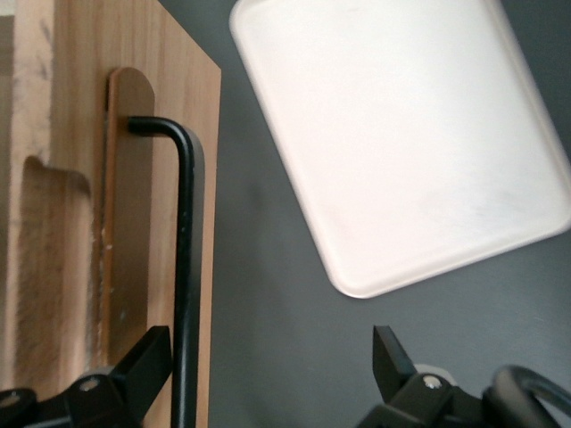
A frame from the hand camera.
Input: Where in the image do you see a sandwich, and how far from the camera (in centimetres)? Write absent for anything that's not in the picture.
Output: absent
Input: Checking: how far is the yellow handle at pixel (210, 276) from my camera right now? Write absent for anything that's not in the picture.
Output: absent
Input: What's the camera's distance to the handle at pixel (186, 268)? Write absent for anything that's not in the picture.
Output: I'd estimate 14.1 cm.
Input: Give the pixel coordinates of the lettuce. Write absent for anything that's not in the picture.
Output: absent
